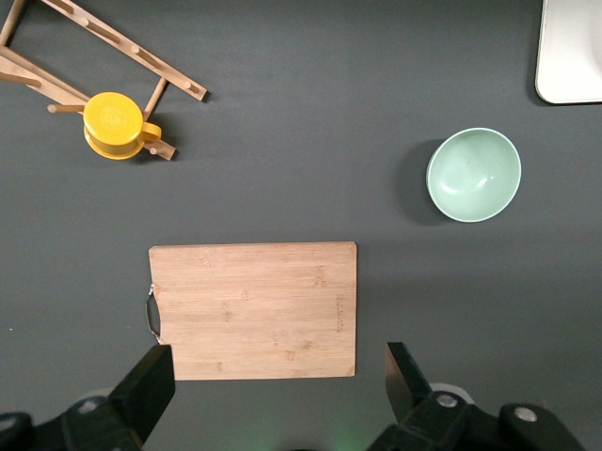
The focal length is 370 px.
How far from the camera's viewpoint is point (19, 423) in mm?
97

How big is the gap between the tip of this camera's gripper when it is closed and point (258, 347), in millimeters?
480

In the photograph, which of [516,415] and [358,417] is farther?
[358,417]

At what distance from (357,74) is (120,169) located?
392 mm

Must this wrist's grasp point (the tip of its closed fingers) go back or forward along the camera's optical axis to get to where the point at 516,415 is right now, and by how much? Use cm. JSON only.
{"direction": "back", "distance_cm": 6.9}

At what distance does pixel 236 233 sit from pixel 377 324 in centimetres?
28.5

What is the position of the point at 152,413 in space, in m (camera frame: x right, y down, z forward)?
(-0.054, 0.066, 0.130)

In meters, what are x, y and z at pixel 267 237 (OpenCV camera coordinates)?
(-0.059, 0.013, 0.591)

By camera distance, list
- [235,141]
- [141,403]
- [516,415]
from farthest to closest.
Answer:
[235,141] → [141,403] → [516,415]

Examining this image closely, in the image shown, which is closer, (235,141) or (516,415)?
(516,415)

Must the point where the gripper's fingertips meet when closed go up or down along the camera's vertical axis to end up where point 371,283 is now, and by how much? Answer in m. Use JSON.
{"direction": "down", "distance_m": 0.028}

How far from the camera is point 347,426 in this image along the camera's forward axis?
0.67 metres

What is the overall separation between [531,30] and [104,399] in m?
0.68

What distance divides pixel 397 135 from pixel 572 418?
2.021 ft

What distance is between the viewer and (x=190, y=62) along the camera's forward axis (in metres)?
0.54

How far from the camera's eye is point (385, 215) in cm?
58.7

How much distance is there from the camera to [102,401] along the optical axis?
0.11 metres

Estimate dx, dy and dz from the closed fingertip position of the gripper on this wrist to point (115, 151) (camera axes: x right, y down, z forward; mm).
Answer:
(-241, -166, 319)

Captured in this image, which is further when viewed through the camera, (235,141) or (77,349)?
(77,349)

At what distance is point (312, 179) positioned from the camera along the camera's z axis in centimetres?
57.4

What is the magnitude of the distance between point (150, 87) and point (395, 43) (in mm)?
371

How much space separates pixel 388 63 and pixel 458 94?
0.382ft

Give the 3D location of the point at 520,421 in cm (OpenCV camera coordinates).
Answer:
(5.6, 5.0, 9.3)

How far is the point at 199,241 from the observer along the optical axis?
0.59m

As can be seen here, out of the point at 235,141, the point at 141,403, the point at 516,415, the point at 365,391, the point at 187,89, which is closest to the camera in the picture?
the point at 516,415

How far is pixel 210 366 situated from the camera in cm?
62.7

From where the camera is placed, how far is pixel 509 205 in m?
0.58
